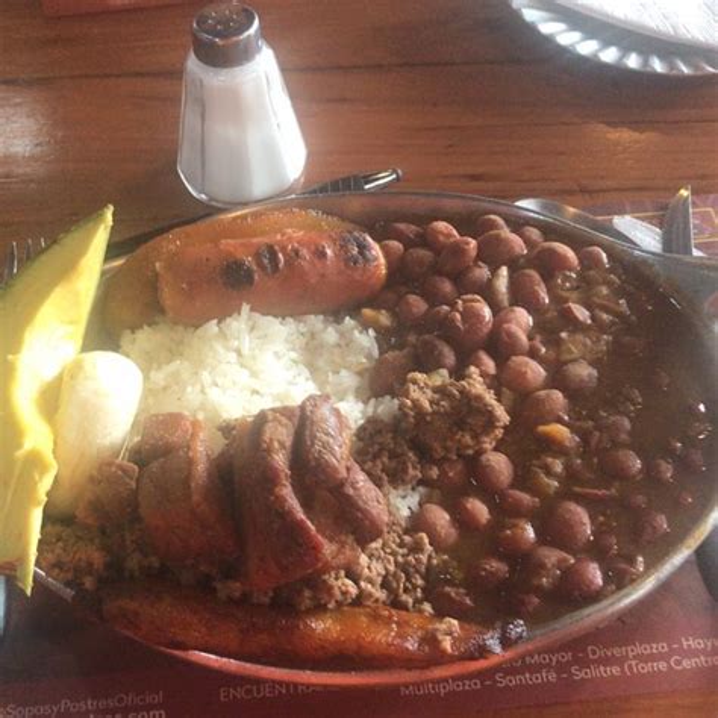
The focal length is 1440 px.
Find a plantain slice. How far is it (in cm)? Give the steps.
Position in the image: (290, 629)
Edge pixels: (102, 611), (499, 650)
Size in the image = √((499 − 102)² + (650 − 611)²) = 399 px
True size ≈ 15.3 cm
Distance = focal length × true size / size in the image = 1440 × 15.3 / 399 = 55.2 cm
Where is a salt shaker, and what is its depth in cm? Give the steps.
Position in the image: (235, 112)
Edge pixels: (223, 3), (244, 202)
Size in the image = √((244 − 223)² + (202 − 3)²) = 200 px
True size ≈ 9.8 cm
Distance = focal length × true size / size in the image = 1440 × 9.8 / 200 = 70.6 cm
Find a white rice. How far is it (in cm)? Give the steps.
Position in the image: (253, 367)
Edge pixels: (126, 355), (374, 361)
Size in the image = √((374 − 126)² + (361 − 355)²) = 248 px
True size ≈ 11.2 cm
Distance = focal length × true size / size in the image = 1440 × 11.2 / 248 = 65.0 cm
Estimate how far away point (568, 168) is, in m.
0.77
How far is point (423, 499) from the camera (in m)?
0.61
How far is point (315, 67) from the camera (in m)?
0.82
